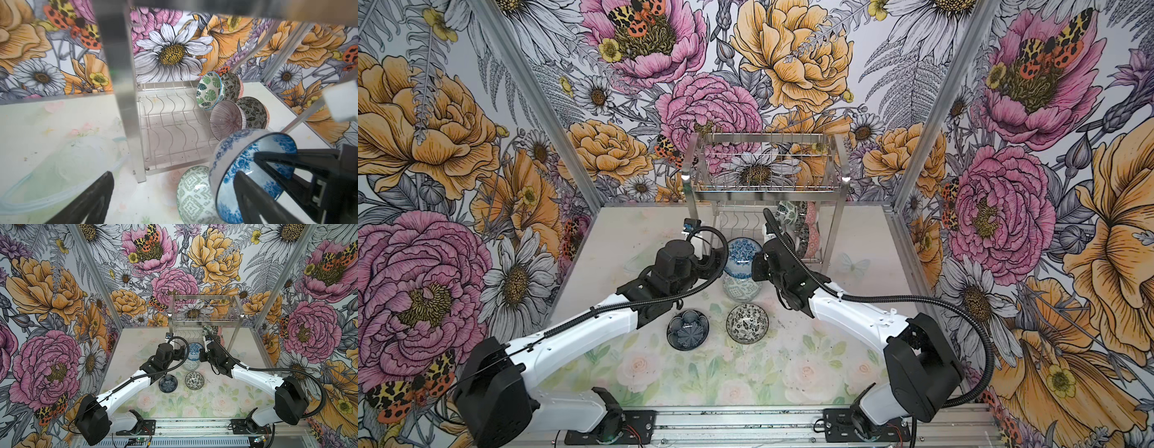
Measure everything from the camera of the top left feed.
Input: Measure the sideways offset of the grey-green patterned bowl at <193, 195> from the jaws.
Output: Estimate: 4.7 cm to the right.
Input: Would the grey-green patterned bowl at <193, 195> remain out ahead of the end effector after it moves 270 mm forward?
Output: no
